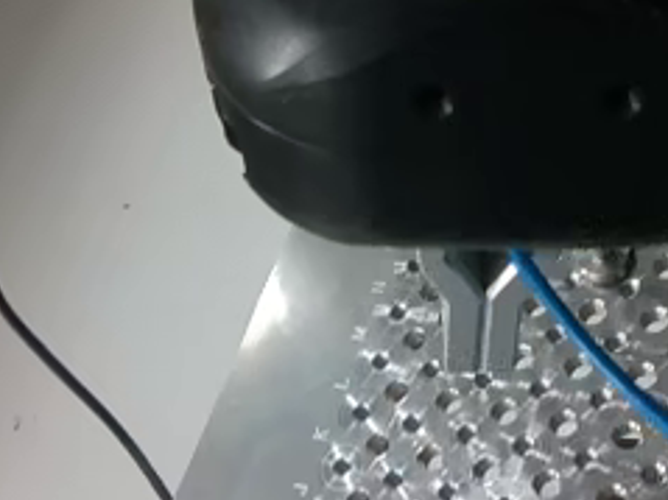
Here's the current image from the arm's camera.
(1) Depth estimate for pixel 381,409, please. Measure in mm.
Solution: ~288 millimeters
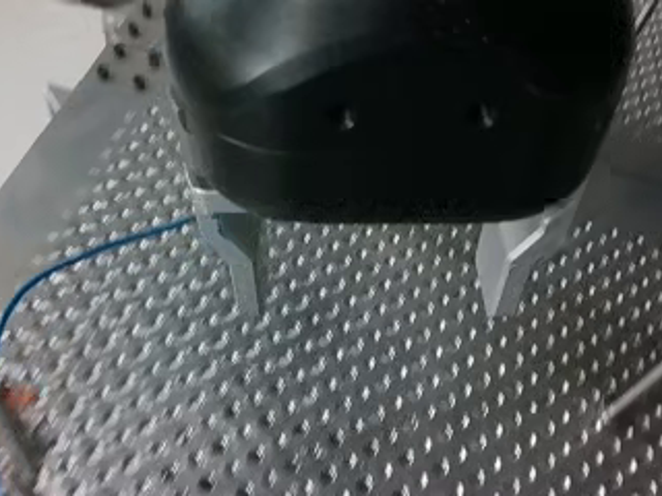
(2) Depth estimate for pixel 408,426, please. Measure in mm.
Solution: ~351 millimeters
